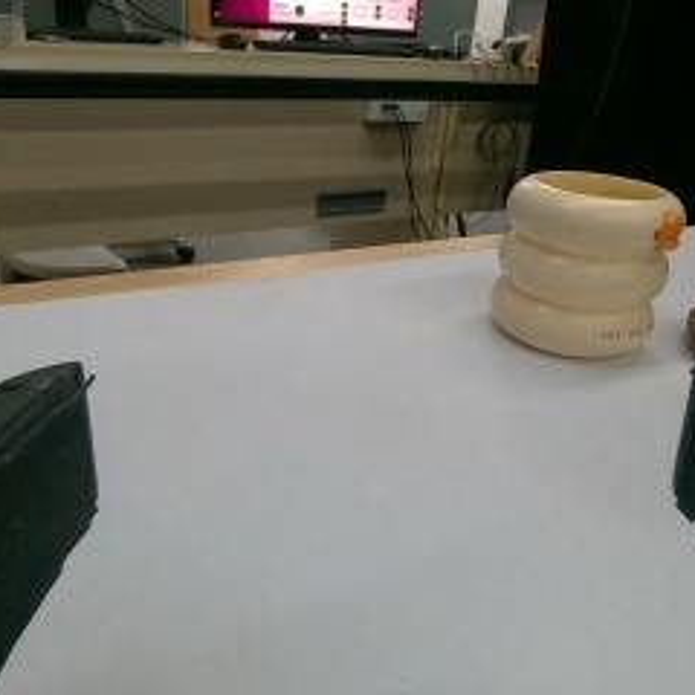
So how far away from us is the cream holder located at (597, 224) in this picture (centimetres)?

around 34.6 cm

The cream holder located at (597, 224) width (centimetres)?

around 9.7 cm

